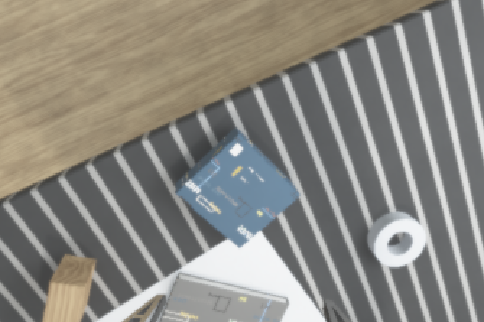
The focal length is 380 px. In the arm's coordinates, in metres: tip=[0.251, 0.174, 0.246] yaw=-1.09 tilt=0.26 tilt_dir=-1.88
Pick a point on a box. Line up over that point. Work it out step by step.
Box: pixel (236, 188)
Going straight down, the gripper lands at: (216, 141)
Gap right in the picture ≈ 0.016 m
Gap up in the picture ≈ -0.040 m
Picture right, in the arm's axes = (cos(yaw), sin(yaw)) = (cos(-1.09), sin(-1.09)) = (0.462, -0.887)
Picture up, in the arm's axes = (-sin(yaw), cos(yaw)) = (0.887, 0.462)
Move = gap right · picture right + gap up · picture up = 0.016 · (0.462, -0.887) + (-0.040) · (0.887, 0.462) = (-0.028, -0.033) m
New position = tip + move = (0.251, 0.174) + (-0.028, -0.033) = (0.223, 0.141) m
Distance to move = √((-0.028)² + (-0.033)²) = 0.043 m
Already lined up (within 0.02 m)? 0.043 ≥ 0.02, so no
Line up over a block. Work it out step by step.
Block: pixel (68, 296)
Going straight down, the gripper lands at: (216, 141)
Gap right in the picture ≈ -0.149 m
Gap up in the picture ≈ -0.137 m
Picture right, in the arm's axes = (cos(yaw), sin(yaw)) = (cos(-1.09), sin(-1.09)) = (0.462, -0.887)
Picture up, in the arm's axes = (-sin(yaw), cos(yaw)) = (0.887, 0.462)
Move = gap right · picture right + gap up · picture up = -0.149 · (0.462, -0.887) + (-0.137) · (0.887, 0.462) = (-0.190, 0.069) m
New position = tip + move = (0.251, 0.174) + (-0.190, 0.069) = (0.061, 0.243) m
Distance to move = √((-0.190)² + 0.069²) = 0.202 m
Already lined up (within 0.02 m)? 0.202 ≥ 0.02, so no
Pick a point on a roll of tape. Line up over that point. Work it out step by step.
Roll of tape: pixel (400, 249)
Going straight down, the gripper lands at: (216, 141)
Gap right in the picture ≈ 0.214 m
Gap up in the picture ≈ -0.140 m
Picture right, in the arm's axes = (cos(yaw), sin(yaw)) = (cos(-1.09), sin(-1.09)) = (0.462, -0.887)
Picture up, in the arm's axes = (-sin(yaw), cos(yaw)) = (0.887, 0.462)
Move = gap right · picture right + gap up · picture up = 0.214 · (0.462, -0.887) + (-0.140) · (0.887, 0.462) = (-0.025, -0.254) m
New position = tip + move = (0.251, 0.174) + (-0.025, -0.254) = (0.226, -0.080) m
Distance to move = √((-0.025)² + (-0.254)²) = 0.255 m
Already lined up (within 0.02 m)? 0.255 ≥ 0.02, so no
